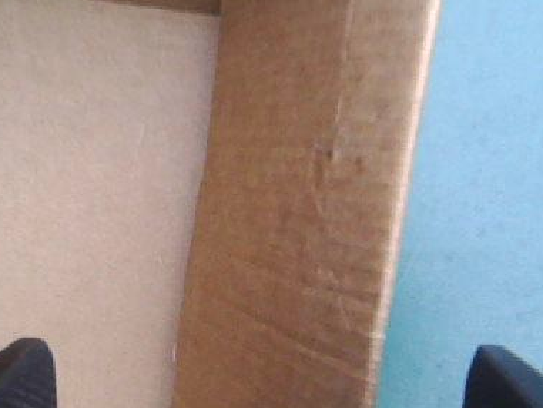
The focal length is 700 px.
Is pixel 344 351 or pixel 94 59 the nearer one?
pixel 344 351

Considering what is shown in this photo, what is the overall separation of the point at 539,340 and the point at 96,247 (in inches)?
6.14

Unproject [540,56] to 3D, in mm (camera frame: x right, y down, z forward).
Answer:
(91, -50, 243)

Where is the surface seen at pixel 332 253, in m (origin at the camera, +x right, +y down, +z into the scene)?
(0.013, 0.010, 0.148)

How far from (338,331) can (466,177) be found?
118mm

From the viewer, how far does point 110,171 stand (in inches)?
9.74

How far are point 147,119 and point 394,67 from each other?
13.0 cm

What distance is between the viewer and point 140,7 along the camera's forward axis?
24.5 centimetres

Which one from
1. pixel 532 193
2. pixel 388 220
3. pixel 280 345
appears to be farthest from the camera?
pixel 532 193

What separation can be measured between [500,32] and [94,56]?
0.140 meters

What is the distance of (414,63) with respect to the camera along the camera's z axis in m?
0.131

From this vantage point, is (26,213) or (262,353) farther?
(26,213)

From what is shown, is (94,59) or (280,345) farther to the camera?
(94,59)

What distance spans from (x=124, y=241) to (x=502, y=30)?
0.149m

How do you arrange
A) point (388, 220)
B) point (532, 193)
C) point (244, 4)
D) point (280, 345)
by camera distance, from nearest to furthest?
1. point (388, 220)
2. point (280, 345)
3. point (244, 4)
4. point (532, 193)

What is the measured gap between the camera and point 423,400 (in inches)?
9.64

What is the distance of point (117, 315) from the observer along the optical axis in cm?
24.7

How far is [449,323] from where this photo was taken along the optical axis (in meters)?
0.244

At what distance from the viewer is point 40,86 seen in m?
0.248

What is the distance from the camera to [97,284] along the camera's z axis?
9.75 inches

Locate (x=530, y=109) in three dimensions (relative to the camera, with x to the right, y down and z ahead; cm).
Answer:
(8.8, -3.2, 24.3)

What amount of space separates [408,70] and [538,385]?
6.0cm

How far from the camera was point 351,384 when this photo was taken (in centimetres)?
13.9
